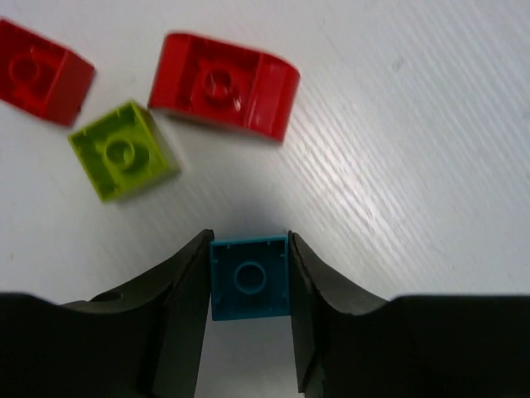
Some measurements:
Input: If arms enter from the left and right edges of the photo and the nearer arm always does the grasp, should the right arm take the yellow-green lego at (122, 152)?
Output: no
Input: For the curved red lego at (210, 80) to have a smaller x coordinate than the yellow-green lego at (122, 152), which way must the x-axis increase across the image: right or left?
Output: left
